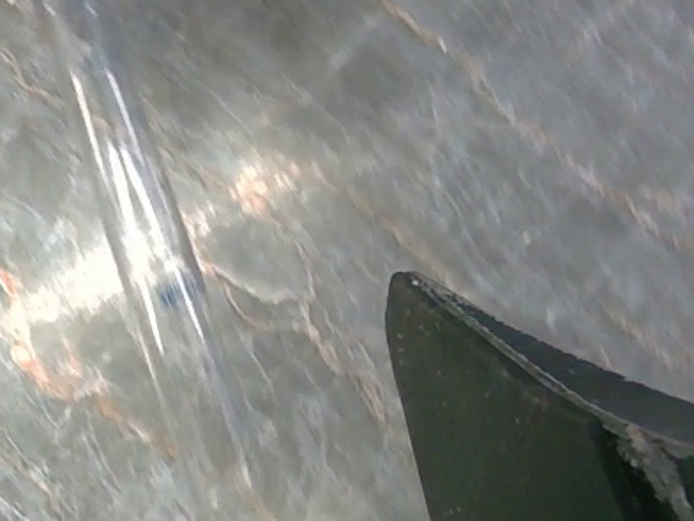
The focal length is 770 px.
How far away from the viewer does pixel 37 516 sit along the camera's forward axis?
232mm

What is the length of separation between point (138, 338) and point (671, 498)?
18.8 cm

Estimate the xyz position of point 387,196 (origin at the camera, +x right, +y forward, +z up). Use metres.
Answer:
(0.011, 0.234, 0.019)

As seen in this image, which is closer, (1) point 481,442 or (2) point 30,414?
(1) point 481,442

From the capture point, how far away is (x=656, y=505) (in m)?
0.074

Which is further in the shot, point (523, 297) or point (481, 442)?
point (523, 297)

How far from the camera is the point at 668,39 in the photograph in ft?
0.760

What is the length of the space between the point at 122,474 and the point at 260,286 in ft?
0.236

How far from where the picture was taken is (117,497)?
0.231 metres

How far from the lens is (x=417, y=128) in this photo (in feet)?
0.769

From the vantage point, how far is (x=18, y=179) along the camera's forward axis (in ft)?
0.796

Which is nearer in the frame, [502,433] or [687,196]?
[502,433]

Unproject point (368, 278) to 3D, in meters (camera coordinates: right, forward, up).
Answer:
(0.005, 0.232, -0.005)

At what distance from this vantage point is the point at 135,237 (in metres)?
0.238

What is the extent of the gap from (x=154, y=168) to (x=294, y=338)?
0.229ft

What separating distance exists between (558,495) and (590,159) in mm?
157

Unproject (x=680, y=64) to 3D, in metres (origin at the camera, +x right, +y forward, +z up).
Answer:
(0.091, 0.231, 0.055)

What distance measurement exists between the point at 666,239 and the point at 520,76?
0.194 ft

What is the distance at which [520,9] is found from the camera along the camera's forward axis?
0.772 feet

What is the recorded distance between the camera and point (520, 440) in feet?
0.324
